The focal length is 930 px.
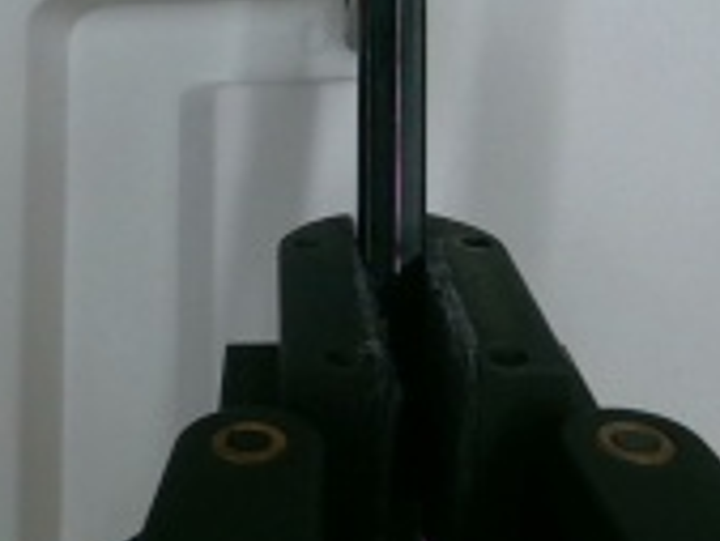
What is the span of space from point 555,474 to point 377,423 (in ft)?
0.05

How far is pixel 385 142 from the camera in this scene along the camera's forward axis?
0.11 meters

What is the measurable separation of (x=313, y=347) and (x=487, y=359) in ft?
0.05

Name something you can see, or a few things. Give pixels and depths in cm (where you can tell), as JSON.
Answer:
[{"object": "handle", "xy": [389, 83], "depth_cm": 10.8}, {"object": "white lid", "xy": [717, 104]}]

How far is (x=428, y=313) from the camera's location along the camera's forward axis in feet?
0.32

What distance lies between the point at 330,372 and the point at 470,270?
26 mm

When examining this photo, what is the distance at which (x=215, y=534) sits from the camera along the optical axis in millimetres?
64

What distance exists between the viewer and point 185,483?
0.07 m

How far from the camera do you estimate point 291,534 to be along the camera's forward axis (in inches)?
2.55

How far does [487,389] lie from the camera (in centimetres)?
8.0

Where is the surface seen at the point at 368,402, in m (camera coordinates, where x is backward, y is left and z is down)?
(-0.081, -0.001, 0.011)

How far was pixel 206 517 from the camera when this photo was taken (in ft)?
0.22

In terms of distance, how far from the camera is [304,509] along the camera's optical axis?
6.7 centimetres

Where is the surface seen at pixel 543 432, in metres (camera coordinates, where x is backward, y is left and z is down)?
(-0.081, -0.016, 0.014)
